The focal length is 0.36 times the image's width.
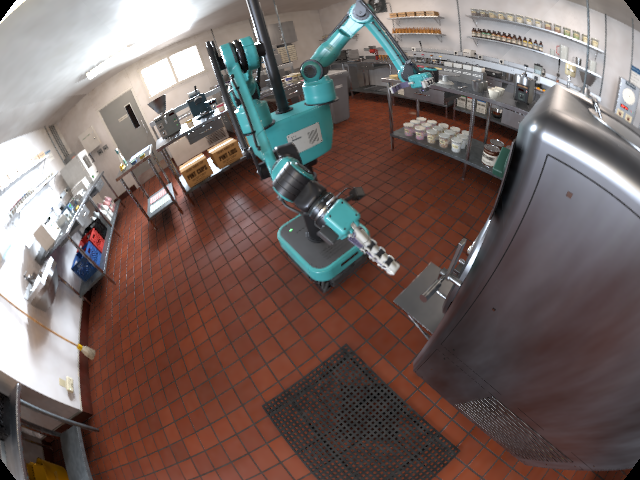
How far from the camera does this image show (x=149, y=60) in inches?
107.62

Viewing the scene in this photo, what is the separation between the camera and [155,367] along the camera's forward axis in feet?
4.155

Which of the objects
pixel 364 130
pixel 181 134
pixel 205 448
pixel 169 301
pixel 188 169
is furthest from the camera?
pixel 364 130

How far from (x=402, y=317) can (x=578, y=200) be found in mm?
1255

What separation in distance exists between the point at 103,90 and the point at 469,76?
588.2 centimetres

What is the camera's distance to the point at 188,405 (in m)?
1.065

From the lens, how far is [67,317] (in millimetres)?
1334

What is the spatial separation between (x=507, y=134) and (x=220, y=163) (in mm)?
4264

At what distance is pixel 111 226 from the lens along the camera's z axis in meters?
2.529

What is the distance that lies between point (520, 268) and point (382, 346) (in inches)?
42.54

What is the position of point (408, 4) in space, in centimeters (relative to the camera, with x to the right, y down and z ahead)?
(164.3, -437.3, 251.2)

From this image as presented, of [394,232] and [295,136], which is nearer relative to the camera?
[295,136]

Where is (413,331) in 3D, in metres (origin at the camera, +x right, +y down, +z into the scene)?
(0.535, 0.524, 1.194)

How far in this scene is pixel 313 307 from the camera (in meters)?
1.440

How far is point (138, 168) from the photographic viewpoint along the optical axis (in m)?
3.811

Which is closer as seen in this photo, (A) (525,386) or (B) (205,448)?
(A) (525,386)

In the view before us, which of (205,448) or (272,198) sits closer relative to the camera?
(205,448)

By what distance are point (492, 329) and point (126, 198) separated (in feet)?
19.139

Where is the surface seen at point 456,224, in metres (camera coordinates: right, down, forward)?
(1.093, -0.124, 1.649)

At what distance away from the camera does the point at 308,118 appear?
93.3cm

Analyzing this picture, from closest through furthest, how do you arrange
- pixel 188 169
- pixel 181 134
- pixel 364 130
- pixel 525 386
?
pixel 525 386
pixel 181 134
pixel 188 169
pixel 364 130

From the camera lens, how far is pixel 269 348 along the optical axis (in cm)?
129.4

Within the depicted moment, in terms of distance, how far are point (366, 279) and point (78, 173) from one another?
4.477m
